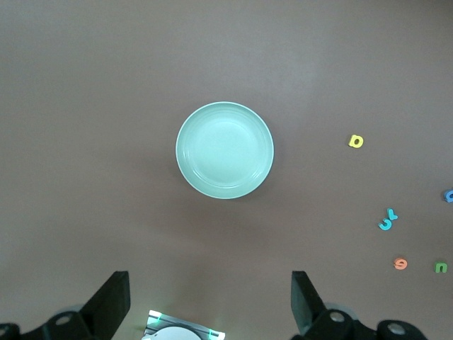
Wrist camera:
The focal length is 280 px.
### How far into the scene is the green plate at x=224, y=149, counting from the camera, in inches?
Approximately 22.4 inches.

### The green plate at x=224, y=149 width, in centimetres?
Approximately 19.7 centimetres.

